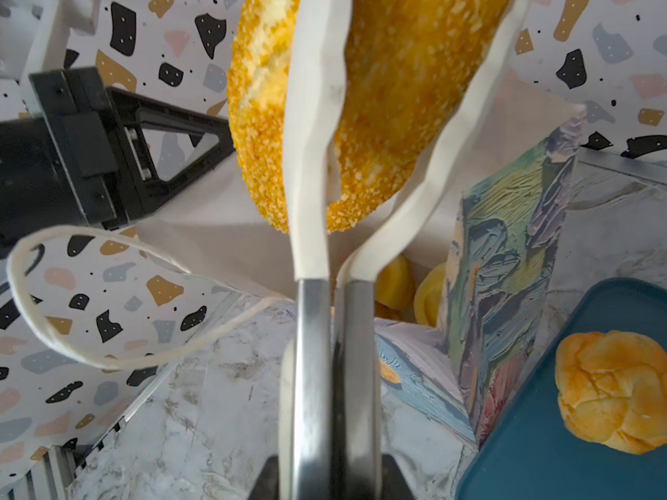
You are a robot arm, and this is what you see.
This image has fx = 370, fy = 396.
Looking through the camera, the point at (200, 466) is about 413 mm away.
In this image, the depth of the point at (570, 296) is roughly 368 mm.
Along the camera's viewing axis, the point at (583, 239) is 396 mm out.
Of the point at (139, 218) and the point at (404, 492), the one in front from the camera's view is the point at (404, 492).
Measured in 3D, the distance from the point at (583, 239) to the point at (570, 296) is 68 mm.
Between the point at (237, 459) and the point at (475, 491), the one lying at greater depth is the point at (237, 459).
